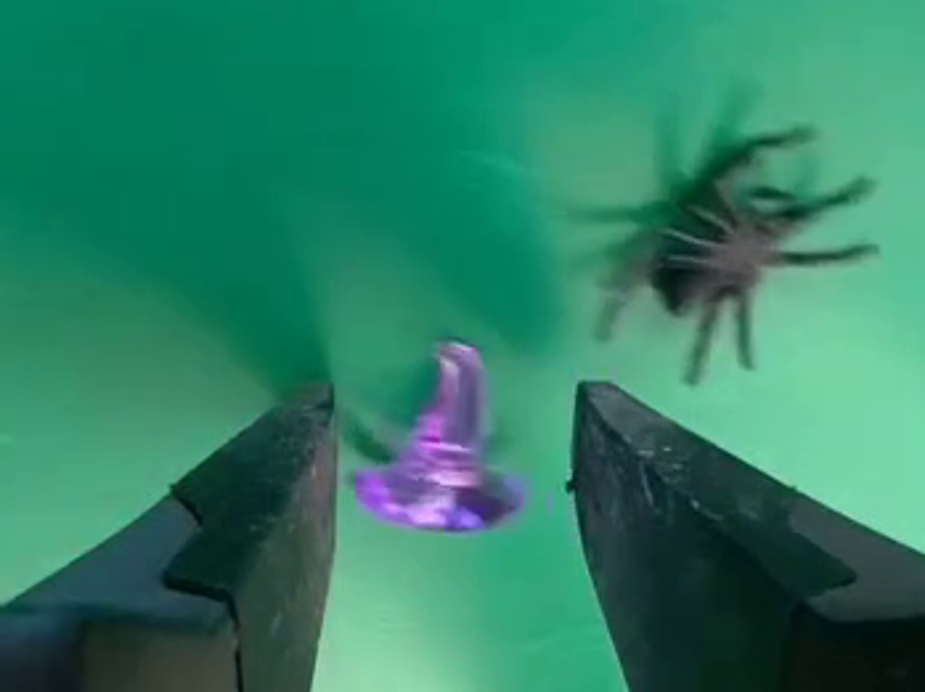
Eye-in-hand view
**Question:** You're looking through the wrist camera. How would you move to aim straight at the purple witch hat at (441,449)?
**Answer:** 0.4 centimeters to the left and 0.8 centimeters down, roughly.

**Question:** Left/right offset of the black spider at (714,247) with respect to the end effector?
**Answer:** Maybe 3.0 centimeters to the right.

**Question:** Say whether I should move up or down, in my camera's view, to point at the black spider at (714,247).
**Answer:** Go up.

